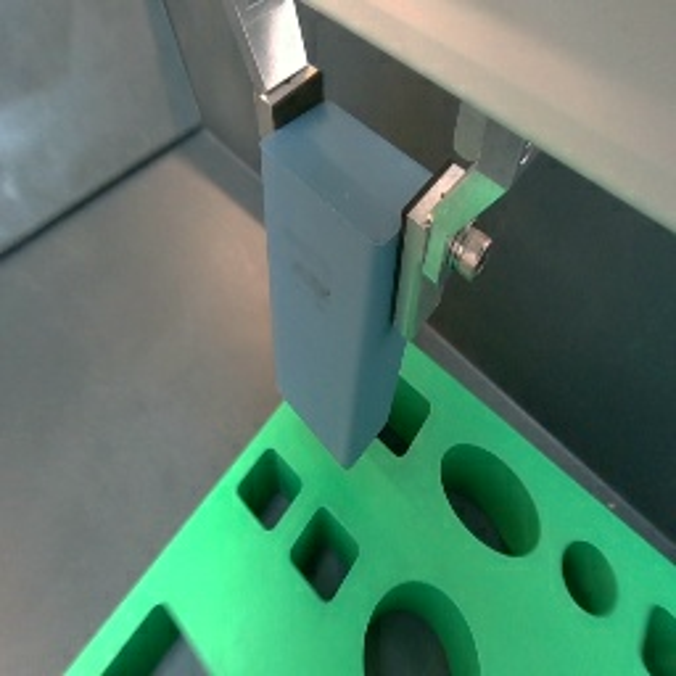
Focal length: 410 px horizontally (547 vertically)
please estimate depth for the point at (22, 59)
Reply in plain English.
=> 0.377 m or so.
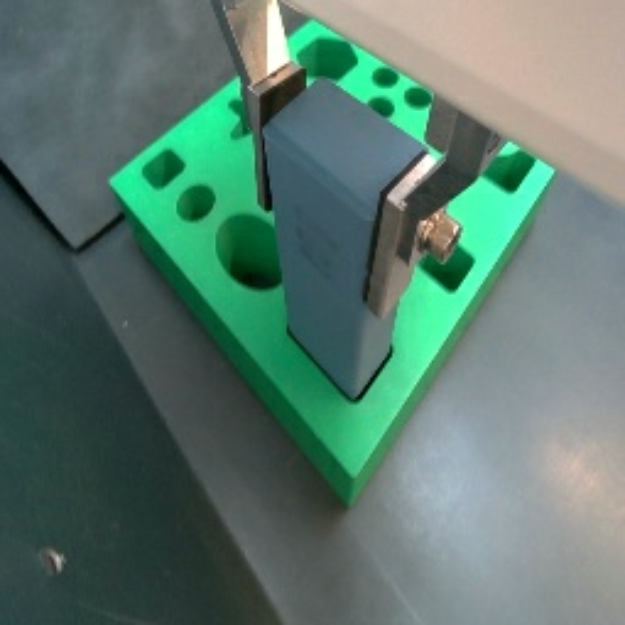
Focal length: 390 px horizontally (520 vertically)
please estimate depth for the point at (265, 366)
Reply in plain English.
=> 0.207 m or so.
